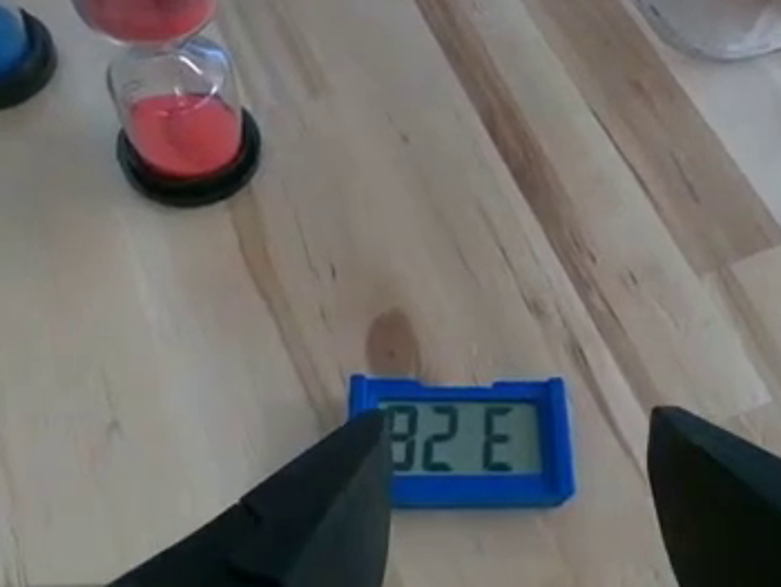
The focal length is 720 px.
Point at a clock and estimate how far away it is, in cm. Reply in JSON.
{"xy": [467, 440], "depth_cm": 20.3}
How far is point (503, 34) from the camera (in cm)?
29.6
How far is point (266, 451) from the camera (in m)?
0.205
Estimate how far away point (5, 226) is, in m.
0.226
